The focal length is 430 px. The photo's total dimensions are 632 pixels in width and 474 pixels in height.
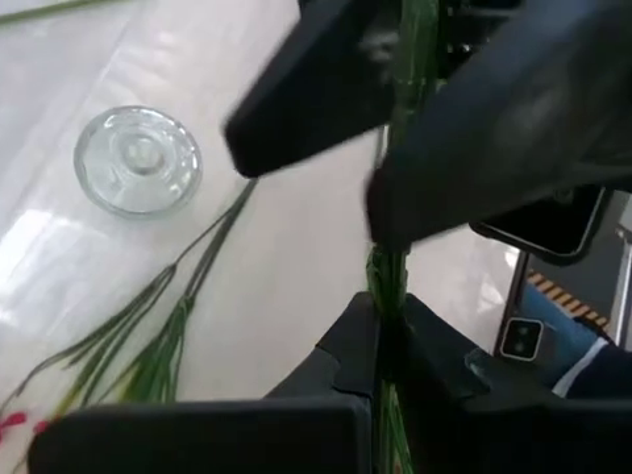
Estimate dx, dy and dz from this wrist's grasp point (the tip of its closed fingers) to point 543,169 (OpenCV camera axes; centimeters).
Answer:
(2.3, -3.3, -3.4)

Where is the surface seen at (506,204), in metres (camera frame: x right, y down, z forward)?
(0.034, -0.006, 0.075)

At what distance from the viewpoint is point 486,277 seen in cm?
46.8

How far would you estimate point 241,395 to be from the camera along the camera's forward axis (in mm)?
345

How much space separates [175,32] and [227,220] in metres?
0.162

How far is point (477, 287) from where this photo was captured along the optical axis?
0.460 meters

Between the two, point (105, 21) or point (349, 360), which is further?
point (105, 21)

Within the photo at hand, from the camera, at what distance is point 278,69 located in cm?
8.8

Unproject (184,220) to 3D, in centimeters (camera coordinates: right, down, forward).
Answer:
(-10.3, -1.3, 34.6)

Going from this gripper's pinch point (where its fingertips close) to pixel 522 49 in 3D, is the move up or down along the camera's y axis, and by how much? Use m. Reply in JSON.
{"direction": "up", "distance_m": 0.050}

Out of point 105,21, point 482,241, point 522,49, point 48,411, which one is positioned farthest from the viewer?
point 482,241

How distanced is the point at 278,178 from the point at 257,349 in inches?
5.84

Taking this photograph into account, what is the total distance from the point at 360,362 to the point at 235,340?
295 mm

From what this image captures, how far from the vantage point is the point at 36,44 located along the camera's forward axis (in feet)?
1.049

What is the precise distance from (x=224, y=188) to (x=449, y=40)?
0.265 m

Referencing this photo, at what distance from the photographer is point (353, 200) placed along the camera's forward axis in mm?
411

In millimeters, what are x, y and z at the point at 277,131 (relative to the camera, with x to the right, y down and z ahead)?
(-8, -22, 88)

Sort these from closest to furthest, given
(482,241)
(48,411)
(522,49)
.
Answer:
1. (522,49)
2. (48,411)
3. (482,241)

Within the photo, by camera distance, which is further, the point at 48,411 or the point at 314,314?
the point at 314,314

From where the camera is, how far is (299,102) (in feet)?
0.291

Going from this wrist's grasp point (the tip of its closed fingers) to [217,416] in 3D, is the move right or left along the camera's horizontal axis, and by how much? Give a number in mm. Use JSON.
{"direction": "left", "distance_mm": 26}

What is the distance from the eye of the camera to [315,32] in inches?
3.50

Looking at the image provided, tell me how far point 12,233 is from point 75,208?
41 mm

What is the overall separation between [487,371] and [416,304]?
0.110 feet

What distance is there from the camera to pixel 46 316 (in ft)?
0.982

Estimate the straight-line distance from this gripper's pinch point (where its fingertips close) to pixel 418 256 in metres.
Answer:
0.337

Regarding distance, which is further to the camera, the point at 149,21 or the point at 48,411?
the point at 149,21
